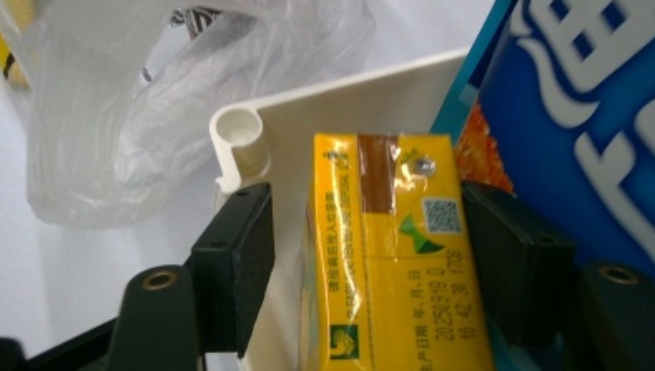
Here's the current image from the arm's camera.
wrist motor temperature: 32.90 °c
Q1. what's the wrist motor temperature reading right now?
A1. 32.90 °c

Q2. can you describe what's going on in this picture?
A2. a black two-fingered gripper is positioned around a yellow carton with printed text and a qr code on it. behind it there's a white plastic bin and a shiny blue package with big white lettering. a see-through plastic bag lies on the white surface to the left.

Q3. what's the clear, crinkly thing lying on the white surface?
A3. a plastic bag

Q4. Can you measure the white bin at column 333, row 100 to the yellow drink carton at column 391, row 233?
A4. about 7.9 centimetres

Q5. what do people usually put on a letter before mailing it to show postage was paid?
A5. a stamp

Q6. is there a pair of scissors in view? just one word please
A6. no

